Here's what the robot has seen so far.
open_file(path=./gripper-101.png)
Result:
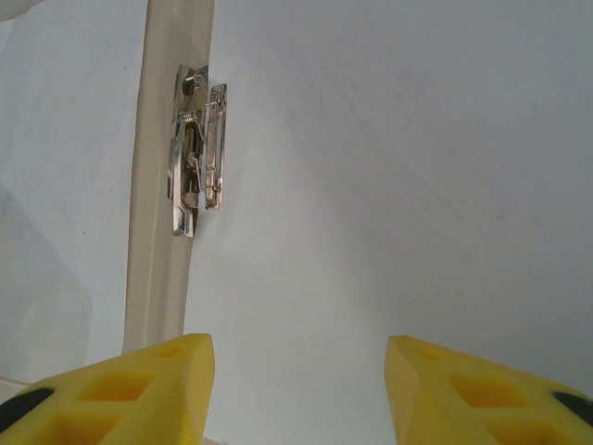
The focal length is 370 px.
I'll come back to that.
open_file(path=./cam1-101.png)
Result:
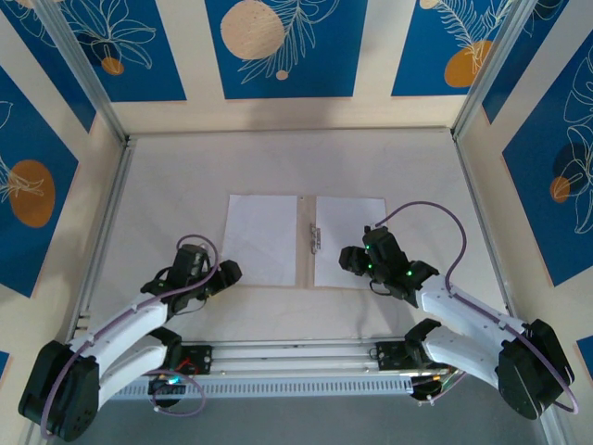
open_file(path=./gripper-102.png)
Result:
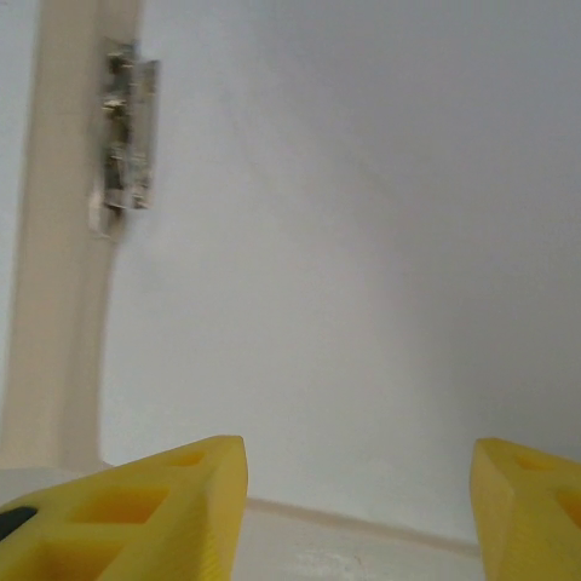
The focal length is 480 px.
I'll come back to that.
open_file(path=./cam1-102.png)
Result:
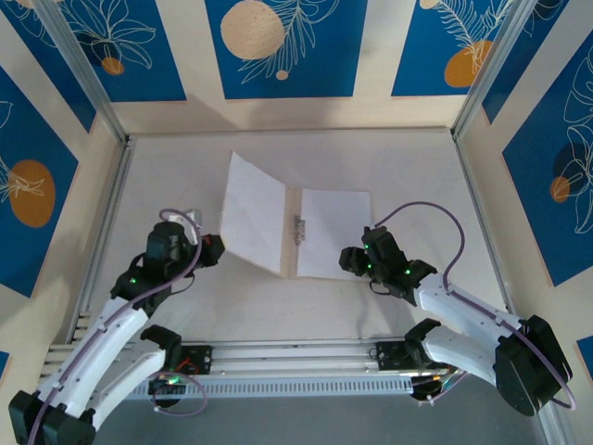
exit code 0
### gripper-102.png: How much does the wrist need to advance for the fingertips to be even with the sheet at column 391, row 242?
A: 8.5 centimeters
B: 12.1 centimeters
A

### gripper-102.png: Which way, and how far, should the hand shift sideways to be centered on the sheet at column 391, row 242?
right 1.1 centimeters

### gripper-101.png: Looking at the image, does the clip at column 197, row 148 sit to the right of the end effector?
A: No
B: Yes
A

